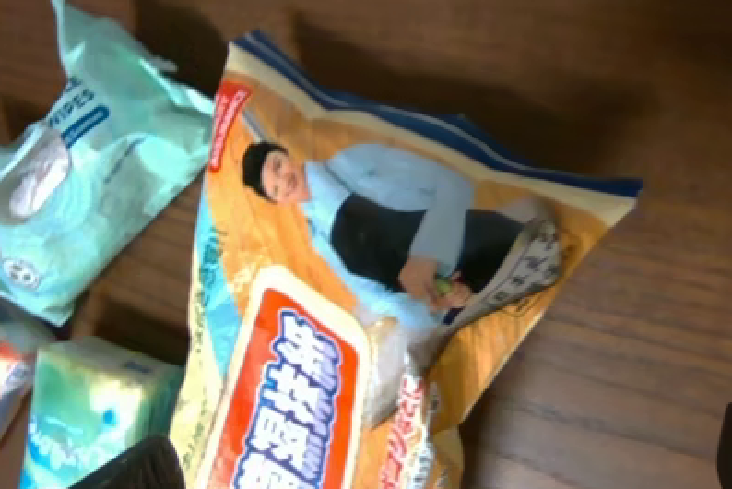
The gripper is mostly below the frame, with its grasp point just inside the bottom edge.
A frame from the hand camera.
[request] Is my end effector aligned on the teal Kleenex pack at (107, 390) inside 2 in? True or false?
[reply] false
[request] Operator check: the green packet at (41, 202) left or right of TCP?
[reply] left
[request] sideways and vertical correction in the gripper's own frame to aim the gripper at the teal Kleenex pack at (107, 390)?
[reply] left by 11.4 cm; down by 6.0 cm
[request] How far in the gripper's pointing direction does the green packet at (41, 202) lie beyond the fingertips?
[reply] 12.0 cm
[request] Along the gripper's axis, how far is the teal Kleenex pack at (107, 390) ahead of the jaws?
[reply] 9.7 cm
